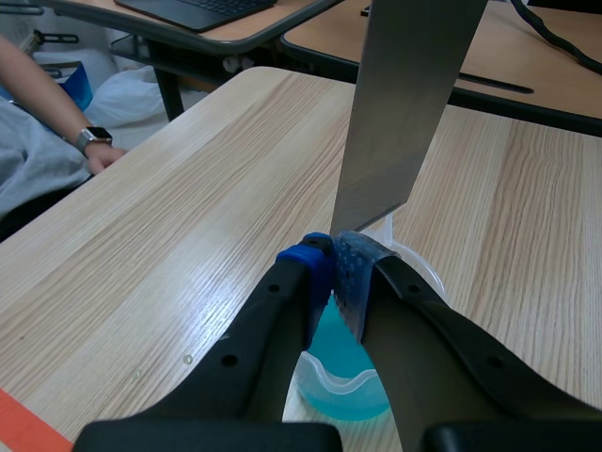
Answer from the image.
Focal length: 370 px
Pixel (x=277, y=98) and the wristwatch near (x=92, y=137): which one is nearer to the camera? Pixel (x=277, y=98)
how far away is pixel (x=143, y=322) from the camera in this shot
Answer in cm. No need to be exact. 28 cm
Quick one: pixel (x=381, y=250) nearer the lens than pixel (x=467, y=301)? Yes
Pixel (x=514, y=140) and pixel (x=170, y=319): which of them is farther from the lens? Pixel (x=514, y=140)
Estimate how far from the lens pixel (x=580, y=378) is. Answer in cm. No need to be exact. 25 cm
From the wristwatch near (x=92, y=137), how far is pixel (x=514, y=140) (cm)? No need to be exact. 70 cm
